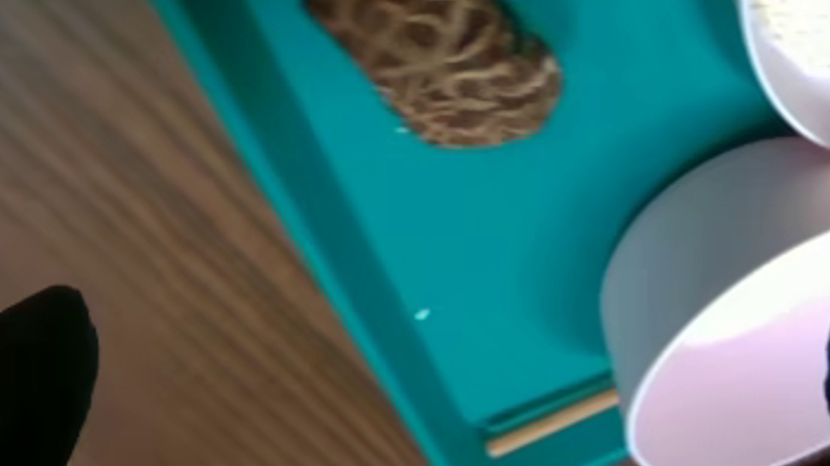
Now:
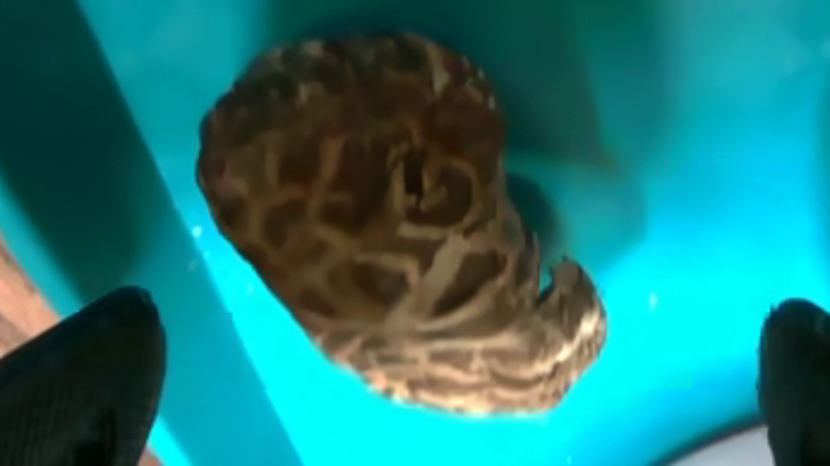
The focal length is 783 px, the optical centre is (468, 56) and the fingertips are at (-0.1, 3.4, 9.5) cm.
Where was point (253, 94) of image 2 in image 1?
out of view
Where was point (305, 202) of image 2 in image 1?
out of view
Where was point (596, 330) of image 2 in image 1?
[555, 70]
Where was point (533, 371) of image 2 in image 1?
[521, 91]
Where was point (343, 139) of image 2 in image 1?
out of view
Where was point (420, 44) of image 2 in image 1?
out of view
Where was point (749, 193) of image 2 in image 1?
out of view
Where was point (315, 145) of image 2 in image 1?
out of view
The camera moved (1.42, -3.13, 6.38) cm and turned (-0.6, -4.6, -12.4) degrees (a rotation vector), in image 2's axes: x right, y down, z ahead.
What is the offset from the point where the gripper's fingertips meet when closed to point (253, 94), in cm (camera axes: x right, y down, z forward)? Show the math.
In image 1: out of view, so can't triangulate
Depth ≈ 8.7 cm
Right of the camera = (x - centre x) * depth / focal length = (253 - 468) * 8.7 / 783 = -2.4 cm
Down from the camera = (y - centre y) * depth / focal length = (94 - 56) * 8.7 / 783 = 0.4 cm
Offset = (right, down, depth) - fingertips = (-2.4, 0.4, 8.7) - (-0.1, 3.4, 9.5) = (-2.3, -3.0, -0.8) cm
Is that point where the fingertips would close? no
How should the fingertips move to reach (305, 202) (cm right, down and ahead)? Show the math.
In image 1: out of view, so can't triangulate
Depth ≈ 8.2 cm
Right of the camera = (x - centre x) * depth / focal length = (305 - 468) * 8.2 / 783 = -1.7 cm
Down from the camera = (y - centre y) * depth / focal length = (202 - 56) * 8.2 / 783 = 1.5 cm
Offset = (right, down, depth) - fingertips = (-1.7, 1.5, 8.2) - (-0.1, 3.4, 9.5) = (-1.6, -1.9, -1.3) cm
Is that point where the fingertips would close? no
